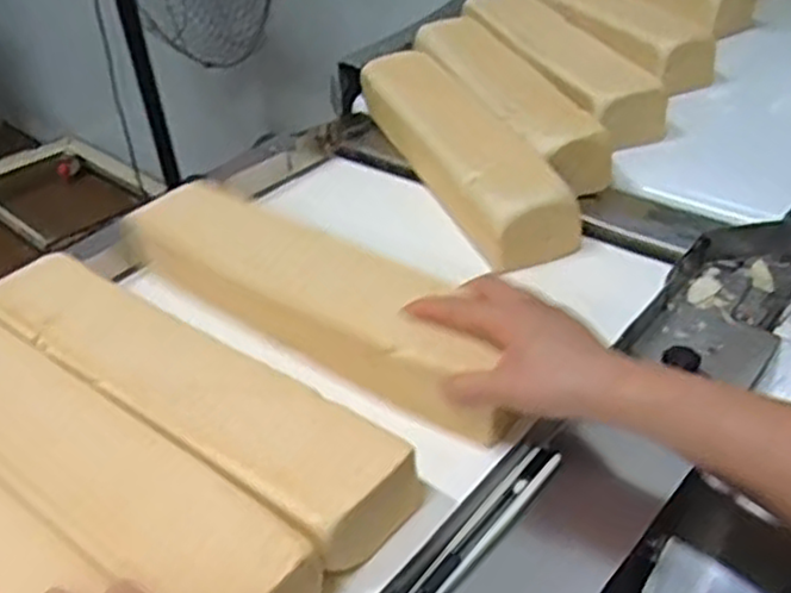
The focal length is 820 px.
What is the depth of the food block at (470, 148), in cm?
77.1
